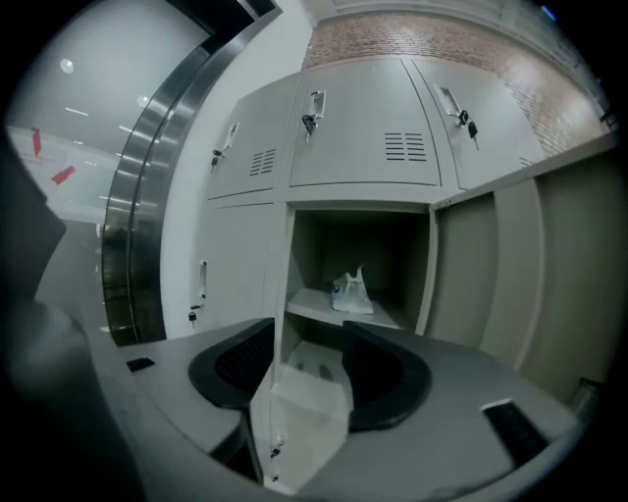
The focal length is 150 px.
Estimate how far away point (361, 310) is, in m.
0.30
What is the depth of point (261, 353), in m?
0.07
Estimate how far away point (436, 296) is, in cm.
17.2
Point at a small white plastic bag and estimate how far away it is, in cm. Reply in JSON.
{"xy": [351, 292], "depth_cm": 32.2}
